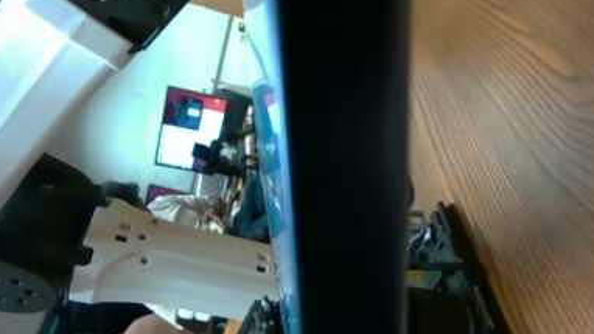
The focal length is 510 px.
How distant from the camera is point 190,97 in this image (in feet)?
8.813

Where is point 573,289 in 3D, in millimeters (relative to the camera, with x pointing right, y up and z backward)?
(208, -92, -377)

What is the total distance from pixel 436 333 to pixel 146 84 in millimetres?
3714

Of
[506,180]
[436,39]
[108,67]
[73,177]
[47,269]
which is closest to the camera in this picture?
[108,67]

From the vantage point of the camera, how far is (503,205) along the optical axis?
1.581 feet

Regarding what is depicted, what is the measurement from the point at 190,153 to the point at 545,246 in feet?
7.914

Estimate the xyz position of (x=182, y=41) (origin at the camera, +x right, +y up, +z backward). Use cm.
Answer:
(-83.9, 93.0, -370.0)

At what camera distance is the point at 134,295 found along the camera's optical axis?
1.213 ft

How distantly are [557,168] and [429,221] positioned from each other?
213 millimetres

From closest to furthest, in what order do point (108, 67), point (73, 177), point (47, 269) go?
point (108, 67), point (47, 269), point (73, 177)

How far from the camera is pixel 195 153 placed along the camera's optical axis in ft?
8.281

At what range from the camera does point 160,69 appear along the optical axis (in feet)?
12.442

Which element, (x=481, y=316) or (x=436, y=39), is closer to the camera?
(x=481, y=316)

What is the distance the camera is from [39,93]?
0.799 feet

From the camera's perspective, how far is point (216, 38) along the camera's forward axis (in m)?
3.667

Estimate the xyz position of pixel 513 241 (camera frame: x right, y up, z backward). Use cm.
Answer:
(19.8, -6.8, -45.6)

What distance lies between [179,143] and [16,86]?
2.508 meters

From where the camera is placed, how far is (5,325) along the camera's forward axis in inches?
181.09

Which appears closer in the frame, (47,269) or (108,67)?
(108,67)

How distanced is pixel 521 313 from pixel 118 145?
3995 mm

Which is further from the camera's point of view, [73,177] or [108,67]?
[73,177]

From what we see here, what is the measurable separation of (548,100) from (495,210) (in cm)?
11.7

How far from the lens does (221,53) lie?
12.145 feet
